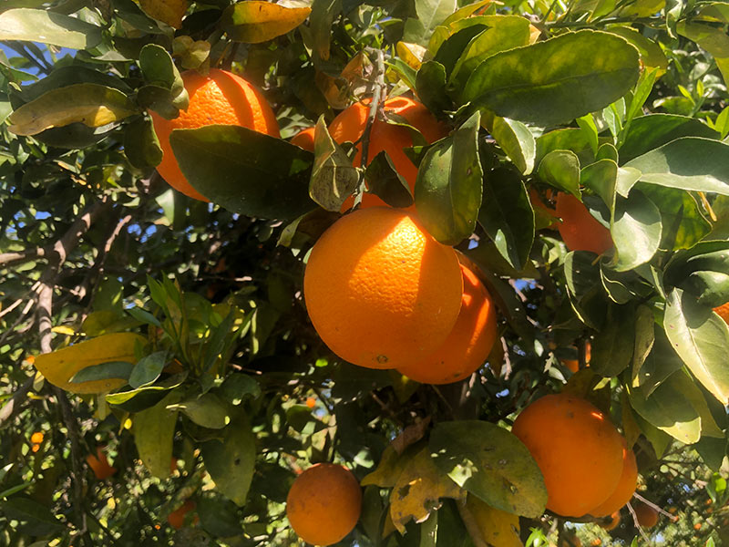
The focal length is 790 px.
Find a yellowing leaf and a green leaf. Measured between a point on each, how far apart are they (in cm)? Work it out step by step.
Yellowing leaf: at (71, 108), depth ≈ 41.7 cm
Green leaf: at (556, 77), depth ≈ 39.1 cm
Offset in the image plane ≈ 25.1 cm
Depth offset = 41.7 − 39.1 = 2.6 cm
Total distance = √(offset in the image plane² + depth offset²) = √(25.1² + 2.6²) = 25.2 cm
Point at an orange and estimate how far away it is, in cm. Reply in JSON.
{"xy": [382, 289], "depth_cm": 40.1}
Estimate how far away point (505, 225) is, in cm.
41.7
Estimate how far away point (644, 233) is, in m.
0.390
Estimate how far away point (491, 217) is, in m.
0.419
